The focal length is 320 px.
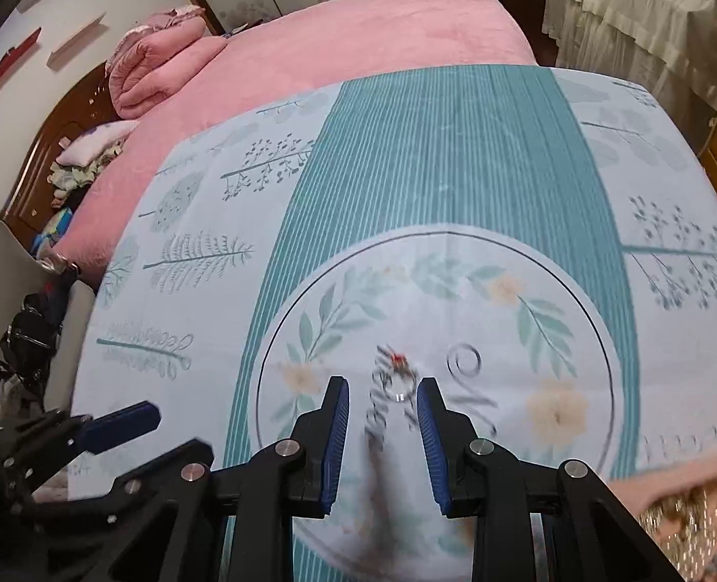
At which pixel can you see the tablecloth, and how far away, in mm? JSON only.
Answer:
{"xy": [417, 163], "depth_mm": 214}

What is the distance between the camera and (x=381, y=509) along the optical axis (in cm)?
12.8

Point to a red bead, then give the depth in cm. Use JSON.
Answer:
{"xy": [398, 365], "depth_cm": 15.7}

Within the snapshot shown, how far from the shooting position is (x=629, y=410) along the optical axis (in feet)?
0.35

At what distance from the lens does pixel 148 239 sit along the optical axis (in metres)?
0.30

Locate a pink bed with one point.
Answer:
(366, 25)

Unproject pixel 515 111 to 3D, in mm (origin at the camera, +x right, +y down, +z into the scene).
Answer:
(129, -155, 213)

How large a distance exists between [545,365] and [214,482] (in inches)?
5.79

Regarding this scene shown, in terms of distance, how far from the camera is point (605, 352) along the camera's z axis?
0.404ft

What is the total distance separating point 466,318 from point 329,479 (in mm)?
112

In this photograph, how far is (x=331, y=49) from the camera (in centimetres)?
70.7

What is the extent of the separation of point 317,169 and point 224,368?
0.553ft

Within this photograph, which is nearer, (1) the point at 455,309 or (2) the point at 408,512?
(2) the point at 408,512

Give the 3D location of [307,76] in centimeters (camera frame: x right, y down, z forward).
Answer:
(-13.3, -52.7, 64.2)

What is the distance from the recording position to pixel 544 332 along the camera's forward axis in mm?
140

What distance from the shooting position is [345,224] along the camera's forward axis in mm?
209

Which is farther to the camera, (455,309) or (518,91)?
(518,91)

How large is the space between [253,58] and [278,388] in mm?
1274

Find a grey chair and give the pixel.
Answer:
(10, 262)

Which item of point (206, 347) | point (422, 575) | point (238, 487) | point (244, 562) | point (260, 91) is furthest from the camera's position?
point (260, 91)

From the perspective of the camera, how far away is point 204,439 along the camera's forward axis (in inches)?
6.87
